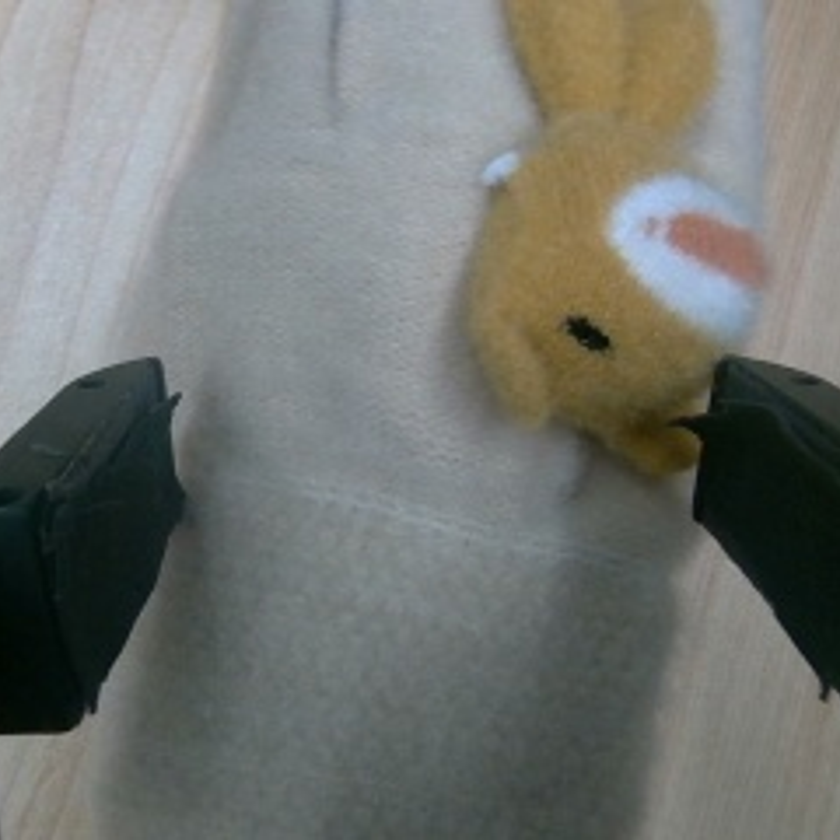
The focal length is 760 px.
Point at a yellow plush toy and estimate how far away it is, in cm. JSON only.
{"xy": [617, 253], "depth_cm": 8.7}
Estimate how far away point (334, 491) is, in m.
0.09
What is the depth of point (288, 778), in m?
0.09
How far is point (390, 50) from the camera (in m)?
0.10
